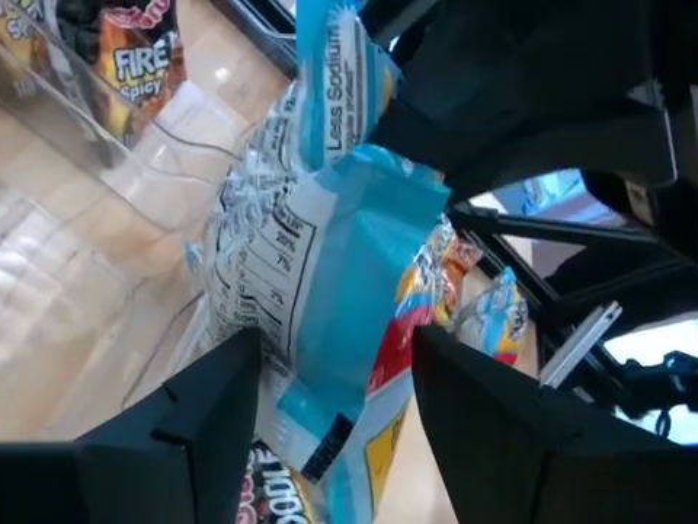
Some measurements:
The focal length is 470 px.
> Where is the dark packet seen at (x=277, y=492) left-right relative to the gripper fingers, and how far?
0.018m left.
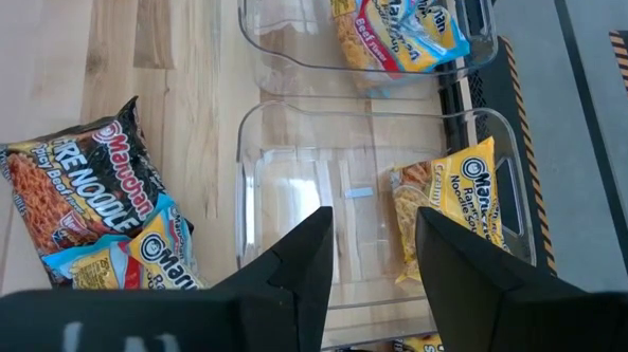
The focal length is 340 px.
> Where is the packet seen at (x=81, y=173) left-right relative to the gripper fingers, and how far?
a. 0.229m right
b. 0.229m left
b
